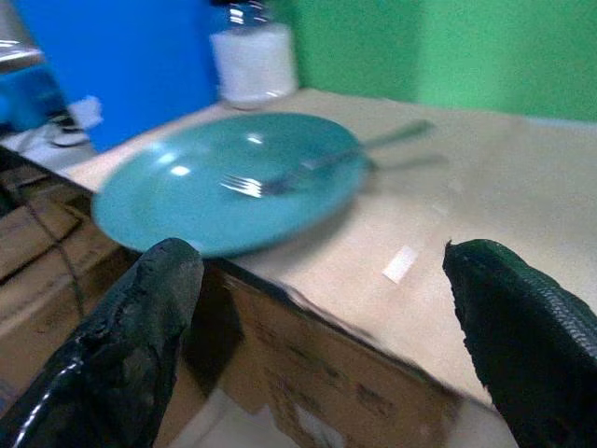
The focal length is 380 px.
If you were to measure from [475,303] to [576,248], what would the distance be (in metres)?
0.223

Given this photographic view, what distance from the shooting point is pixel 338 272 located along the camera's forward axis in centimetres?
25.4

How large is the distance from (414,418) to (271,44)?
0.478m

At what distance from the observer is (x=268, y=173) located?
1.155 feet

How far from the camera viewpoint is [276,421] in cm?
79.7

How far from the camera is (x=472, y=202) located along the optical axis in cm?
30.2

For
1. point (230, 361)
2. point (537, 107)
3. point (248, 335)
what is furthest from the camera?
point (230, 361)

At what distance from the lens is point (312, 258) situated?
26.6 centimetres

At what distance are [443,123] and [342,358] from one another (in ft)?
0.959

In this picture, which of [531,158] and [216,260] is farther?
[531,158]

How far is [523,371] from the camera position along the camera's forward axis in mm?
70

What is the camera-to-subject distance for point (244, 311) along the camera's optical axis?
1.849ft

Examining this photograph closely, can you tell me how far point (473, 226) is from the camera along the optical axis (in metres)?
0.278

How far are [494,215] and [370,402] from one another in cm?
29.8

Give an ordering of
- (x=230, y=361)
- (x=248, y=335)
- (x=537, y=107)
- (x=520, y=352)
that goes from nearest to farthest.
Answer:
(x=520, y=352) → (x=537, y=107) → (x=248, y=335) → (x=230, y=361)

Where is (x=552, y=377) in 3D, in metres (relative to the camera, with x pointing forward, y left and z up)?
(0.063, -0.042, -0.026)

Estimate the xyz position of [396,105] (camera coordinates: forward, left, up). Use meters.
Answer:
(0.472, -0.123, 0.143)

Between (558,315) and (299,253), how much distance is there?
210 mm

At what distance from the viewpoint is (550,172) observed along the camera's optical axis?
325 mm

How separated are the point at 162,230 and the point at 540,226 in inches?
11.11

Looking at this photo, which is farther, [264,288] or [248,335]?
[248,335]

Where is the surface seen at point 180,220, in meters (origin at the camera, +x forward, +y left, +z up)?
(0.306, 0.095, 0.000)

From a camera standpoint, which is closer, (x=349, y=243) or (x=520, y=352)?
(x=520, y=352)
